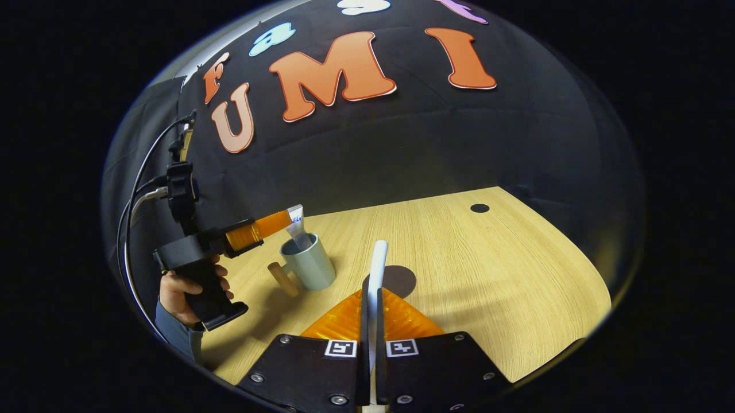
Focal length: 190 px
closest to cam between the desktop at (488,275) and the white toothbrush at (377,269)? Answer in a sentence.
Between the desktop at (488,275) and the white toothbrush at (377,269), the one more in the foreground is the white toothbrush.
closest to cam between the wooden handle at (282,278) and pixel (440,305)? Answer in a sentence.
Between the wooden handle at (282,278) and pixel (440,305), the one more in the foreground is pixel (440,305).
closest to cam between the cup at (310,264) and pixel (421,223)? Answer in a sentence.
Between the cup at (310,264) and pixel (421,223), the one more in the foreground is the cup at (310,264).
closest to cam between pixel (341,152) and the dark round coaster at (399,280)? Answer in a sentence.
Between pixel (341,152) and the dark round coaster at (399,280), the one more in the foreground is the dark round coaster at (399,280).
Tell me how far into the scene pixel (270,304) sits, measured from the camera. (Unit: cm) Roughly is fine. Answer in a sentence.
Pixel (270,304) is at a depth of 27 cm.
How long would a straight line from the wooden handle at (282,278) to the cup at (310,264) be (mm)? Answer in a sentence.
A straight line from the wooden handle at (282,278) to the cup at (310,264) would be 61 mm long.
